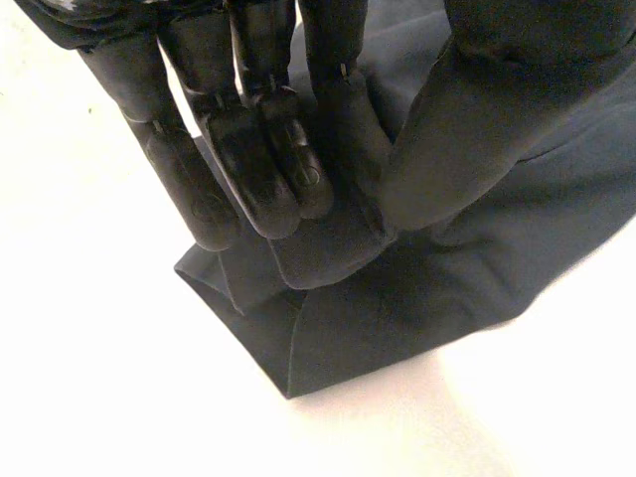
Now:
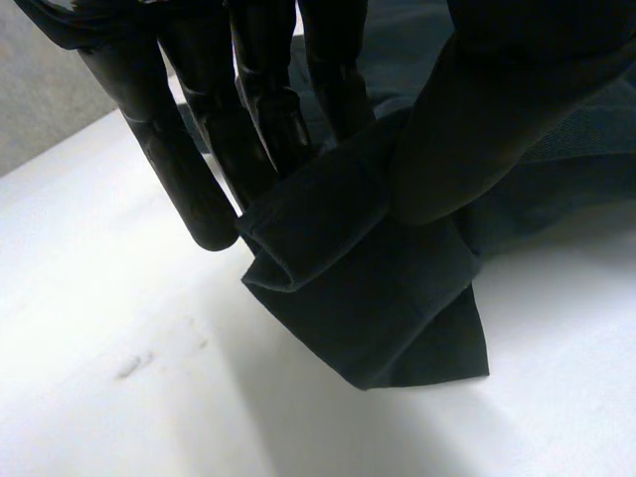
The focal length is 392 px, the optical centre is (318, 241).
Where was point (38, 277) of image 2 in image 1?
[26, 415]
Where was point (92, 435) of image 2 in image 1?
out of view
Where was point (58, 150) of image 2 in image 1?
[69, 227]
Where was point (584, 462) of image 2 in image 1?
out of view
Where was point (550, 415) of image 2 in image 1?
out of view
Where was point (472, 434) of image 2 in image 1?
out of view
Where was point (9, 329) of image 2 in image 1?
out of view
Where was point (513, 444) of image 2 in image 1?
out of view
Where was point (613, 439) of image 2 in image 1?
out of view
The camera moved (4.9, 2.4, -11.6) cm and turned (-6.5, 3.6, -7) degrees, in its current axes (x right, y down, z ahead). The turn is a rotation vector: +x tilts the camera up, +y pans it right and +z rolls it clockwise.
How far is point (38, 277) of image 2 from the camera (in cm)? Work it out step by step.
Same point in image 1: (26, 415)
Lens distortion: small
With the camera's turn undone = (26, 415) rotated by (6.5, -3.6, 7) degrees = (-19, 333)
Disparity in x = -19 - 38 = -57 px
Pixels from centre = -19 - 318 = -337 px
Depth = (focal length * move right - pixels from centre * move ahead) / disparity = (392 * 4.9 - (-337) * (-11.6)) / (-57) = (1920.8 - 3909.2) / (-57) = -1988.4 / (-57) = 34.9 cm
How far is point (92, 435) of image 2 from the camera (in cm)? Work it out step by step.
Same point in image 1: out of view, so can't triangulate
Depth by eye ~ 21.9 cm
